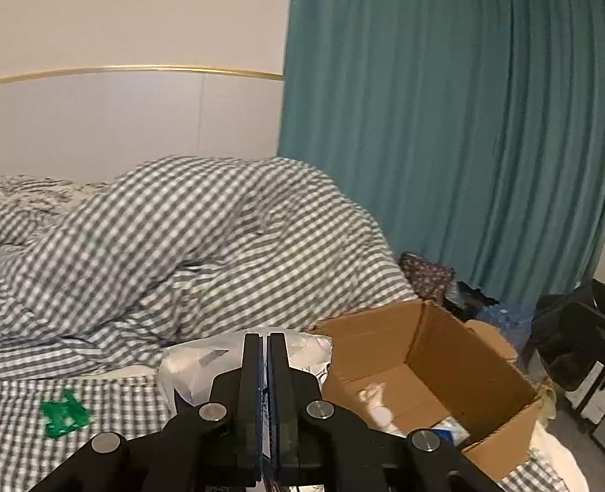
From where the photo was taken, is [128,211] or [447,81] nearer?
[128,211]

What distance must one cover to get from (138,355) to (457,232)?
6.986 feet

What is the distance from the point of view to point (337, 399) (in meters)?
0.372

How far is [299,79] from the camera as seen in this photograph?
1359 millimetres

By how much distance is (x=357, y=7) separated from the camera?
1320mm

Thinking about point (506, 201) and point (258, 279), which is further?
point (506, 201)

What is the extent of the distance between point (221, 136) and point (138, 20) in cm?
58.3

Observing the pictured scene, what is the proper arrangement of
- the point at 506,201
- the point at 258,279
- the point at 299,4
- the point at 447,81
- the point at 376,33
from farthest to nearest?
the point at 506,201 > the point at 447,81 > the point at 376,33 > the point at 299,4 > the point at 258,279

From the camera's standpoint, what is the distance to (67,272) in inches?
16.50

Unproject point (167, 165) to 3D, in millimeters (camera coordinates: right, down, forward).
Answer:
(-224, -137, 533)

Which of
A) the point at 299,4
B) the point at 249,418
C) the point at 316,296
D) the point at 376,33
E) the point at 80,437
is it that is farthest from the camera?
the point at 376,33

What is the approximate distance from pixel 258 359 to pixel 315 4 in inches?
61.98

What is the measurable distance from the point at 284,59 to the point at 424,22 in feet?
2.894

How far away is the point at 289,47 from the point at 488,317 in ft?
5.397

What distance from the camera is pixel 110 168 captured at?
113.6 cm

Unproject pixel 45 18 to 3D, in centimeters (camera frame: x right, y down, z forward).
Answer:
(-91.7, -87.7, 79.1)

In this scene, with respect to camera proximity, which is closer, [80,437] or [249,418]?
[249,418]

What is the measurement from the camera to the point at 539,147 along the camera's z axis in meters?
1.769

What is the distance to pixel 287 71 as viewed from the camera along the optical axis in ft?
4.303

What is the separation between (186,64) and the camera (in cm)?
111.6

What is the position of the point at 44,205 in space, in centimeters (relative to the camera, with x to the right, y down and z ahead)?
(-56.9, -9.8, 60.5)

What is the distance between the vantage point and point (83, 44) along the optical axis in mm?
912

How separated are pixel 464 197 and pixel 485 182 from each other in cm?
22.3
